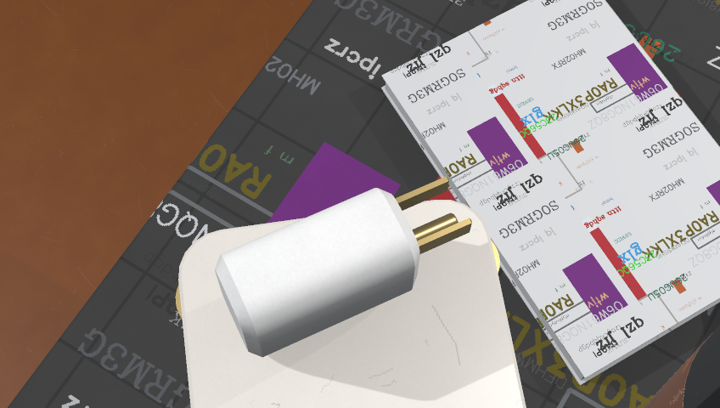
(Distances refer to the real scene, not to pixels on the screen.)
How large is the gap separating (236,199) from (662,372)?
0.24 m

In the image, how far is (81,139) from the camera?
1569 mm

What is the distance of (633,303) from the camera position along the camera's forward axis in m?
0.61

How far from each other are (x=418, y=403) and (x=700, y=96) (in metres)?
0.43

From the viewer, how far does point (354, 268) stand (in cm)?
28.5

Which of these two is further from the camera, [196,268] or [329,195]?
[329,195]

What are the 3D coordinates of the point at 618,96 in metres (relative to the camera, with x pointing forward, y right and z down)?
(0.658, 0.144, -0.060)

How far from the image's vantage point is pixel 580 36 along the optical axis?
67.3cm

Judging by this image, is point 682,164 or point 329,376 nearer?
point 329,376

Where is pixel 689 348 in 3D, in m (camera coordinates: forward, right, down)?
(0.616, 0.172, 0.075)

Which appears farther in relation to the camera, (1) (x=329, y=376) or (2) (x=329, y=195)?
(2) (x=329, y=195)

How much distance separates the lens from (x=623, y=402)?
0.60m

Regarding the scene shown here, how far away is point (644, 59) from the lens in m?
0.67

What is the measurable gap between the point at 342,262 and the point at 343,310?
0.02 metres

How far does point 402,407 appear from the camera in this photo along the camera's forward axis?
0.30 metres

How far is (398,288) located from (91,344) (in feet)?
1.16

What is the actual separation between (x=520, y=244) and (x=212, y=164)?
0.575ft

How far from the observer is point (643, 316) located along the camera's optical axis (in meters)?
0.61

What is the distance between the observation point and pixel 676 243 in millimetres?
623

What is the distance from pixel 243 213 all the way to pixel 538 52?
0.19 m

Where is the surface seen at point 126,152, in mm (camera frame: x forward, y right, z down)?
(1561, -308, -68)
